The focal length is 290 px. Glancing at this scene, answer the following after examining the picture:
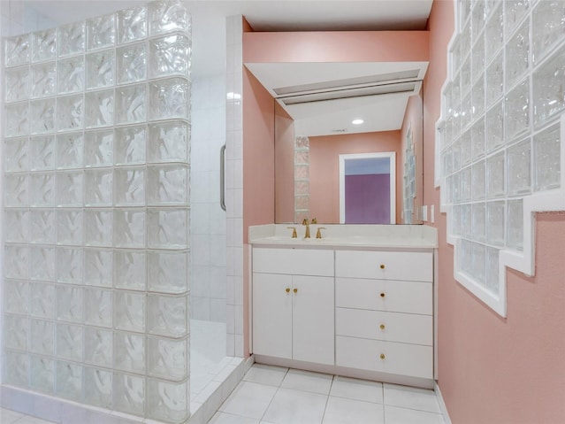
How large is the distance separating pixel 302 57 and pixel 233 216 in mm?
1215

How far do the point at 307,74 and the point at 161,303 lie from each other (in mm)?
1854

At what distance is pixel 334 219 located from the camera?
2.49 meters

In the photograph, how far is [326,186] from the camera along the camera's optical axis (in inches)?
99.4

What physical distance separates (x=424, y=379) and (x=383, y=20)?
2428 mm

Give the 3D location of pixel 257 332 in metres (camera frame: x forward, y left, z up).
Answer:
(2.10, 0.18, -0.87)

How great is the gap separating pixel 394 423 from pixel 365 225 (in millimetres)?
1338

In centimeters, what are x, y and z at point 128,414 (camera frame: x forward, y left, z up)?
(140, 74, -98)

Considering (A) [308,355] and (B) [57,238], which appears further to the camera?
(A) [308,355]

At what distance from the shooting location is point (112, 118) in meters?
1.44

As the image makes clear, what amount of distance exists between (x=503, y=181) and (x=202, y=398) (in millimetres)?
1691

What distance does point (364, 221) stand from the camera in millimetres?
2405

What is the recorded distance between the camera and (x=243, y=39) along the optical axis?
81.0 inches

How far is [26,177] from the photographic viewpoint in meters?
1.60

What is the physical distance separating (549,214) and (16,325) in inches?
93.8

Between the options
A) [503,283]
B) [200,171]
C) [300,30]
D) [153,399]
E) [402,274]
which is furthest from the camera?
[200,171]

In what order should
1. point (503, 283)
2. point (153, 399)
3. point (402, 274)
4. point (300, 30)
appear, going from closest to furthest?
1. point (503, 283)
2. point (153, 399)
3. point (402, 274)
4. point (300, 30)

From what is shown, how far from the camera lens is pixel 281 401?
1715mm

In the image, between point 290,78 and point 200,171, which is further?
point 200,171

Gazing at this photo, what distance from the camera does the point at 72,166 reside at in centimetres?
151

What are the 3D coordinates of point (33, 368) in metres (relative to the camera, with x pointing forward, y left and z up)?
(1.59, 1.37, -0.86)

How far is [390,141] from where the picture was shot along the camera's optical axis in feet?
7.88
